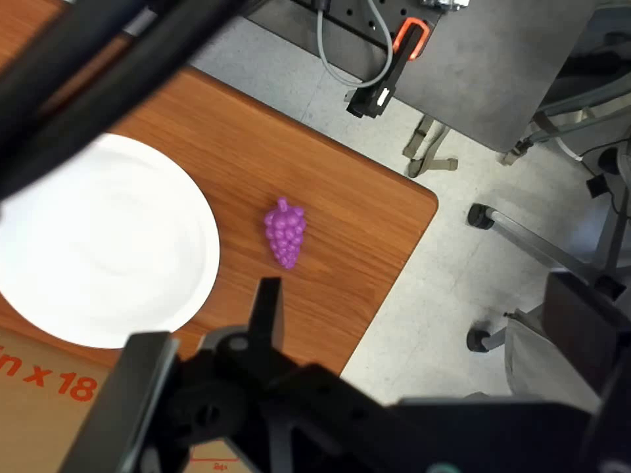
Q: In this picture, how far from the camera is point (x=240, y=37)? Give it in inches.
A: 48.6 inches
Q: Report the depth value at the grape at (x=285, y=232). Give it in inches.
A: 19.7 inches
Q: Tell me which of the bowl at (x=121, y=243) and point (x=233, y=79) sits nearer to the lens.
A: the bowl at (x=121, y=243)
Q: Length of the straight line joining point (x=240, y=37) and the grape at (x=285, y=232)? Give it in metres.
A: 0.903 metres
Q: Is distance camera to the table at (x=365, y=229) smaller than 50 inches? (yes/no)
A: yes
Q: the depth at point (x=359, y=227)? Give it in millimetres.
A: 540 millimetres
